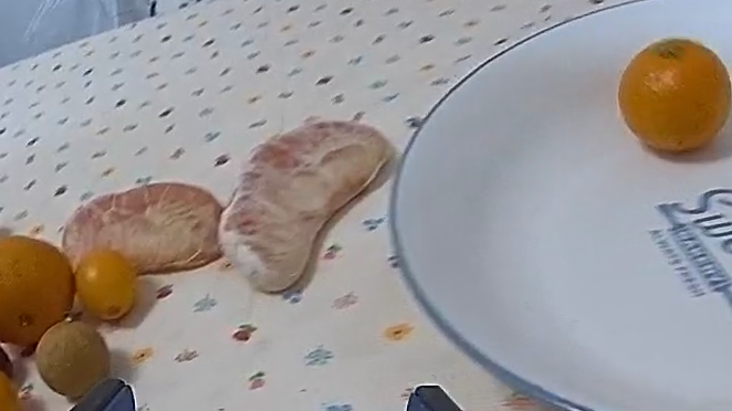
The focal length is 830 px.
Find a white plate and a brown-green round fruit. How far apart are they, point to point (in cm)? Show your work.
White plate: pixel (650, 293), depth ≈ 21.5 cm
Brown-green round fruit: pixel (73, 352), depth ≈ 25.9 cm
Gap across the image ≈ 17.2 cm
Depth gap = 25.9 − 21.5 = 4.4 cm
Distance = √(gap across the image² + depth gap²) = √(17.2² + 4.4²) = 17.8 cm
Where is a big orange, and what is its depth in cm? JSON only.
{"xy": [675, 93], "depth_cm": 24.4}
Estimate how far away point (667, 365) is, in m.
0.193
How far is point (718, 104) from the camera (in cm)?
23.9
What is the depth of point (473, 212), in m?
0.248
